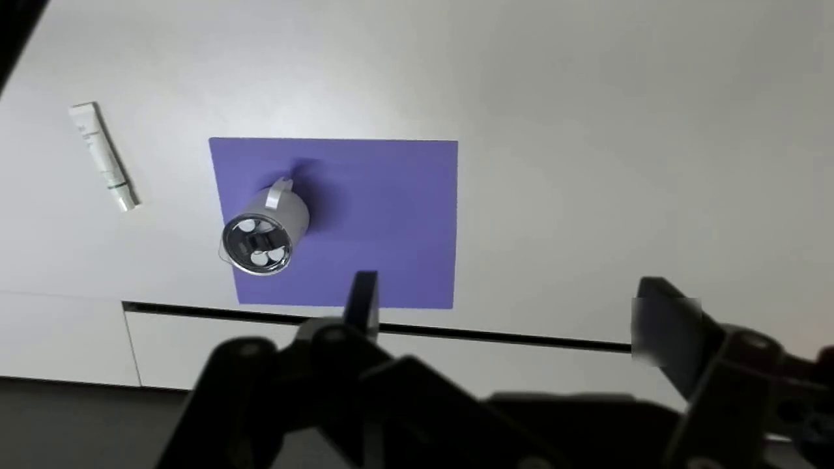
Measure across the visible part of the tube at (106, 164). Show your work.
Real size: about 14.2 cm
Endpoints: (81, 104), (126, 210)
Size in pixels = sqrt((126 - 81)^2 + (210 - 104)^2) = 115 px
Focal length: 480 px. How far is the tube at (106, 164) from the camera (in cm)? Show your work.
Depth = focal length * real size / size in pixels = 480 * 14.2 / 115 = 59.3 cm
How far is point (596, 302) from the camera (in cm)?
71.5
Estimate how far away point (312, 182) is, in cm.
64.4
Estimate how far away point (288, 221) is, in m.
0.583
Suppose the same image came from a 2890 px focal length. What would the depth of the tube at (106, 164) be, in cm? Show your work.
Depth = focal length * real size / size in pixels = 2890 * 14.2 / 115 = 356.9 cm
